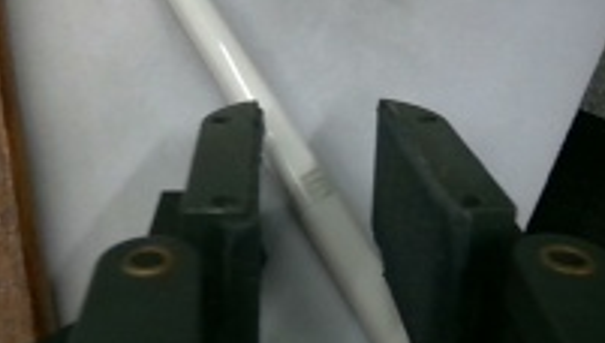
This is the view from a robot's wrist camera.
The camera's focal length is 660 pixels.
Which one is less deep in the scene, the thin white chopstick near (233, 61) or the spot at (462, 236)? the spot at (462, 236)
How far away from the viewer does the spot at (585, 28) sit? 12.8 cm
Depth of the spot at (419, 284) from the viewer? 8.1 cm
